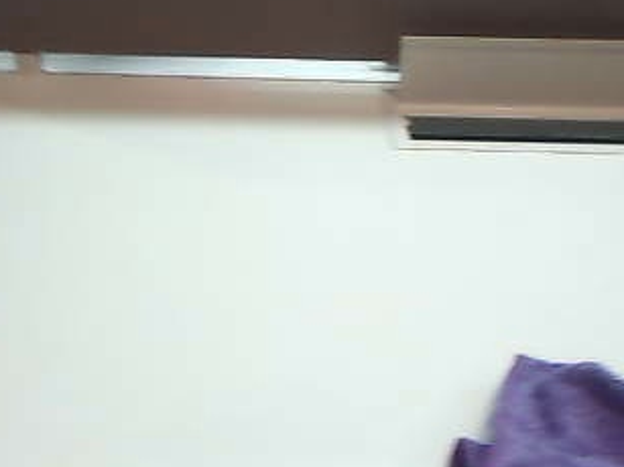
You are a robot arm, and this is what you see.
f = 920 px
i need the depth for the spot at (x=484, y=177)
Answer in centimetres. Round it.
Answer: Somewhere near 63 cm.
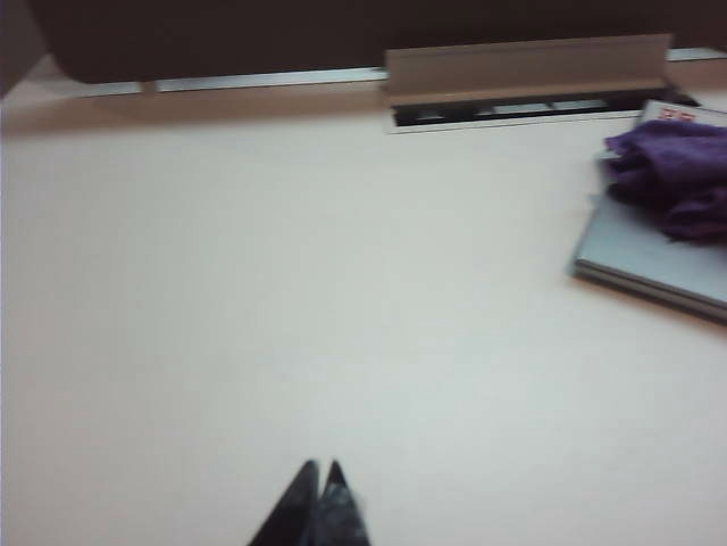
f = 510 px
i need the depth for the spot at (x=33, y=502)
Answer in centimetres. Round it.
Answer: Somewhere near 29 cm.
